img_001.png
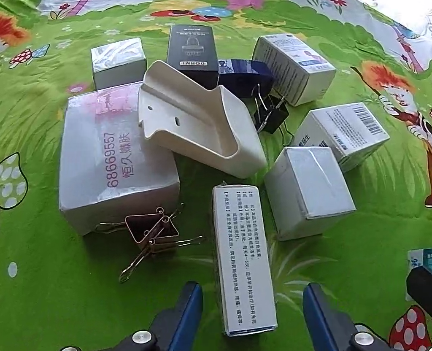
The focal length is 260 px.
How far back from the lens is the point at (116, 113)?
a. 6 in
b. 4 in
a.
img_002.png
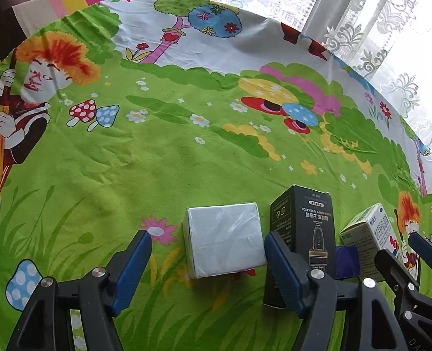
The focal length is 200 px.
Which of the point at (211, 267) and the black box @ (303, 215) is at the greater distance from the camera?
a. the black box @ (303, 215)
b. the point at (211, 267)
a.
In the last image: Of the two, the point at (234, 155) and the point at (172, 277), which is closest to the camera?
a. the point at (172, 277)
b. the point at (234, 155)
a.
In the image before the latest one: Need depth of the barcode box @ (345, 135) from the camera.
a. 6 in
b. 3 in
a.
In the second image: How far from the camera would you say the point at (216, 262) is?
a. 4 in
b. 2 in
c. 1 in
a.
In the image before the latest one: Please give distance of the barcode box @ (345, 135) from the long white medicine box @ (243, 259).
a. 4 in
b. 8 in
a.
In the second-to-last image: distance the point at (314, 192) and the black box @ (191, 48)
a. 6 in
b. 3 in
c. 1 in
a.
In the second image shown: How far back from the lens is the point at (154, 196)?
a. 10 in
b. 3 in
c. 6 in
c.
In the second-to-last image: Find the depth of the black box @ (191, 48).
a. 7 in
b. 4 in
a.
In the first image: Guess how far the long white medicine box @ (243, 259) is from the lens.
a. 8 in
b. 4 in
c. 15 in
b.
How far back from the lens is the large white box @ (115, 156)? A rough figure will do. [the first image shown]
5 in.
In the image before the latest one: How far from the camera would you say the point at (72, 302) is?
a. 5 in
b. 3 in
a.
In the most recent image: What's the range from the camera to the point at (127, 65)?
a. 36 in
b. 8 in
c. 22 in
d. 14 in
b.
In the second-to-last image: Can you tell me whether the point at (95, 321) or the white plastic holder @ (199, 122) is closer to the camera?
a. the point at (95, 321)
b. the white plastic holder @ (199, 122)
a.
